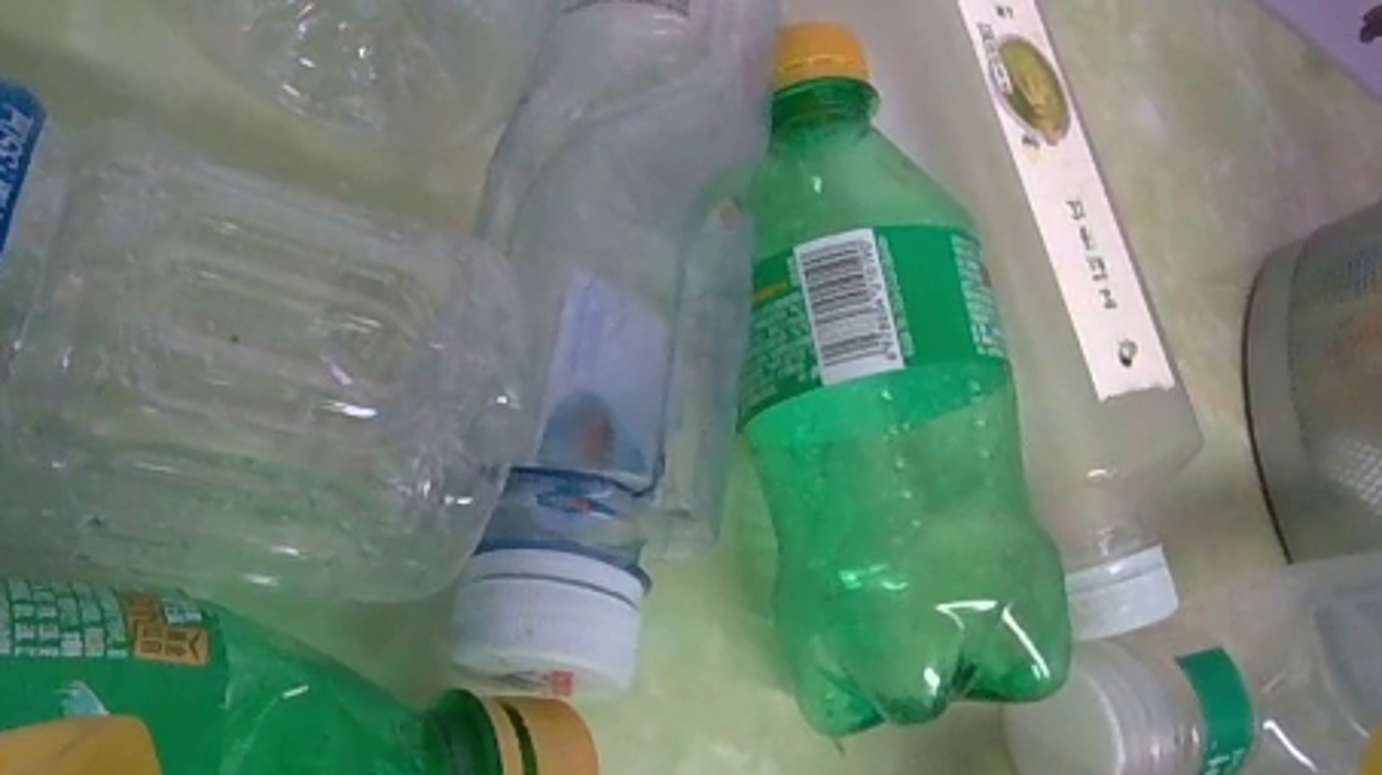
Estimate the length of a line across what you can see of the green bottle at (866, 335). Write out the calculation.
Real size ≈ 15.9 cm
Endpoints: (804, 25), (942, 713)
Apparent size = √((942 − 804)² + (713 − 25)²) = 702 px
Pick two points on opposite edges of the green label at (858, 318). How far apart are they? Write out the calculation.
Real size ≈ 3.0 cm
Endpoints: (838, 236), (872, 373)
Apparent size = √((872 − 838)² + (373 − 236)²) = 141 px
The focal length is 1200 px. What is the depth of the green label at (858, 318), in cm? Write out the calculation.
Depth = focal length × real size ÷ apparent size = 1200 × 3.0 ÷ 141 = 25.5 cm
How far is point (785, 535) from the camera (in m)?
0.255
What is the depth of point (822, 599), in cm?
24.1
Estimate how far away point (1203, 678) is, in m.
0.292
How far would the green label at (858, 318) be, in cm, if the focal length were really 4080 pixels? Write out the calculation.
Depth = focal length × real size ÷ apparent size = 4080 × 3.0 ÷ 141 = 86.8 cm
